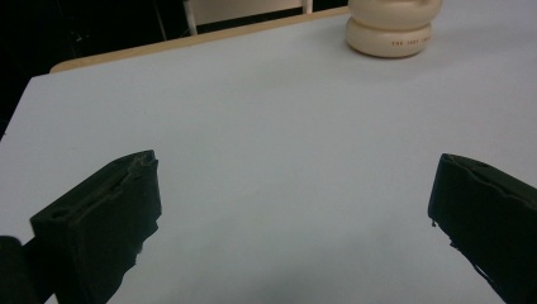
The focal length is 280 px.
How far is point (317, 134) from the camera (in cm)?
23.4
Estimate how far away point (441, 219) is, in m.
0.083
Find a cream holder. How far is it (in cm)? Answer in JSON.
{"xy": [388, 23], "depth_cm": 30.2}
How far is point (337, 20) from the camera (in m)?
0.441
